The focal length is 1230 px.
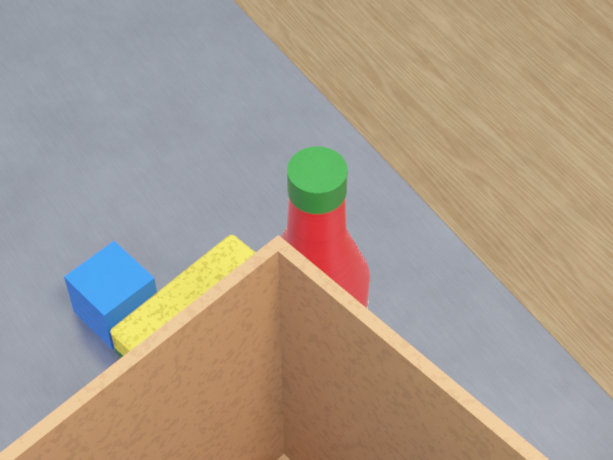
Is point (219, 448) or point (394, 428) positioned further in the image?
point (219, 448)

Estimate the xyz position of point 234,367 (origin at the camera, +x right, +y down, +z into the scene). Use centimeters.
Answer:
(-3.7, 7.1, 63.7)

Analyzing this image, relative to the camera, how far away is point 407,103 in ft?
7.230

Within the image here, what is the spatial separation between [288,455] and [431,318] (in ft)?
0.465

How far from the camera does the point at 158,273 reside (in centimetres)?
85.3

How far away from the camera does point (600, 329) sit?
1.921 meters

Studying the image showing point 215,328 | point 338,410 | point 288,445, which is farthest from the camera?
point 288,445

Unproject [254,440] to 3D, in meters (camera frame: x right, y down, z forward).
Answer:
(-0.030, 0.123, 0.718)

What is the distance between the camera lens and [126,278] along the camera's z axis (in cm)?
80.0

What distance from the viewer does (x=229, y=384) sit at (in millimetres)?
645

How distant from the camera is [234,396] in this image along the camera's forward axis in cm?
65.9

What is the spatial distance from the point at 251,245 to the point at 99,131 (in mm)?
159

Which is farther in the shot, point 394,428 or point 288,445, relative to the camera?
point 288,445

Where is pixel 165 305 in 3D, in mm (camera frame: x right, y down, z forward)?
(-92, 49, 805)

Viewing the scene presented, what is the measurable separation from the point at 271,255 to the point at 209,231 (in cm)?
28.7

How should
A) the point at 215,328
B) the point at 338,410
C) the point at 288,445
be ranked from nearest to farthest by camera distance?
the point at 215,328 → the point at 338,410 → the point at 288,445

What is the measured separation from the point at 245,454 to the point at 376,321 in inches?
7.44

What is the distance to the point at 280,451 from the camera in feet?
2.497

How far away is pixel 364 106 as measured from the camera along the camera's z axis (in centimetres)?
219.9

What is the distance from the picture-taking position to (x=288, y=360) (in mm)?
668

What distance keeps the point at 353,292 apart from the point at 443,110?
61.52 inches

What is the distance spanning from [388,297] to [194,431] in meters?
0.232
